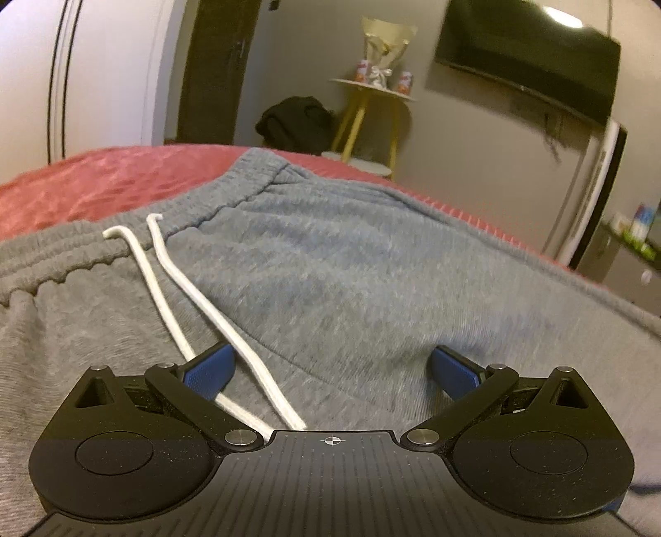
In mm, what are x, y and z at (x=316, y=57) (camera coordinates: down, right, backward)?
(-1486, -127, -1677)

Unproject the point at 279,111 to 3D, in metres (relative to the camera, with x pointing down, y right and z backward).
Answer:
(-0.935, -0.314, -1.524)

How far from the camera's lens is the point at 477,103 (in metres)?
1.37

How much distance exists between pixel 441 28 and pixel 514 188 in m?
1.00

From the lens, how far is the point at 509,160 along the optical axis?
4.625 feet

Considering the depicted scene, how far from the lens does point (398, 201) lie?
298mm

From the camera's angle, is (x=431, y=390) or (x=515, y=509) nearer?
(x=515, y=509)

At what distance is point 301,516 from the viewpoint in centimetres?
4.2

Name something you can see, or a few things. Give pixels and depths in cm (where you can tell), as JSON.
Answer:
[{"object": "yellow side table", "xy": [355, 132], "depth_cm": 135.8}, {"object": "white drawstring", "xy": [186, 289]}, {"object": "red bedspread", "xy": [103, 186]}]

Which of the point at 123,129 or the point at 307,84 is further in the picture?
the point at 307,84

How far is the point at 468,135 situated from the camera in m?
1.47

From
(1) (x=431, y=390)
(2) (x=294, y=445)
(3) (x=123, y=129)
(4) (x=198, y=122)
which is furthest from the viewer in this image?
(4) (x=198, y=122)

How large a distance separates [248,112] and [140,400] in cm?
251.0

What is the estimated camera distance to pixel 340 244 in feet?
0.68

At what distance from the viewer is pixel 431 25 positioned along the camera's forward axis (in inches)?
50.31

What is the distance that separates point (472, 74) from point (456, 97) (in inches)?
7.05

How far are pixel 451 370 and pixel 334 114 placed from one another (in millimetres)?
1923

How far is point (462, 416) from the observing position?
69mm
